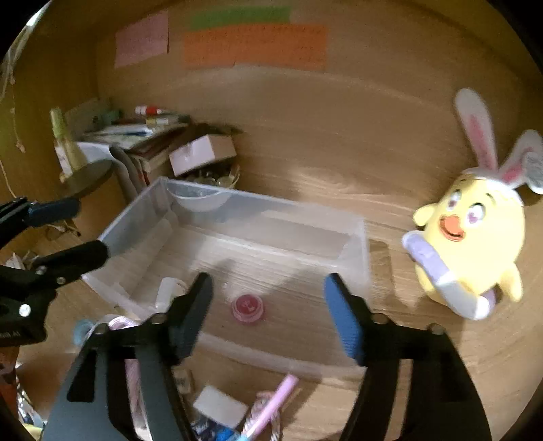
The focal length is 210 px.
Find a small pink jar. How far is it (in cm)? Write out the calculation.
Location: (248, 307)
Edges: (232, 313), (263, 303)
Apparent size = √((263 − 232)² + (313 − 303)²) = 33 px
Actual size ≈ 3.2 cm
Depth = focal length × actual size ÷ apparent size = 210 × 3.2 ÷ 33 = 20.4 cm
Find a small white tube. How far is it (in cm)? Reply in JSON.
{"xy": [168, 288], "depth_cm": 18.3}
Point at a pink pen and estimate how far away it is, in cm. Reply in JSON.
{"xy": [272, 404], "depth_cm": 11.4}
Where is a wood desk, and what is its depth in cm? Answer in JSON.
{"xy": [305, 163], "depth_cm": 29.3}
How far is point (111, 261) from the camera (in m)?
0.179
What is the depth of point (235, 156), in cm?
30.9
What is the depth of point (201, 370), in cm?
15.6
